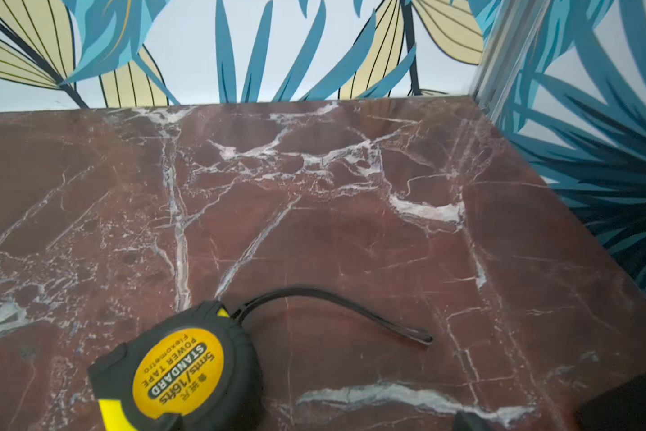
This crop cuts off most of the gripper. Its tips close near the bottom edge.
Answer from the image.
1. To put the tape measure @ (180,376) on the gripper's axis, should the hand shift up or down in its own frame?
Down.
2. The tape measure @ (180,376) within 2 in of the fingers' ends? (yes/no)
No.
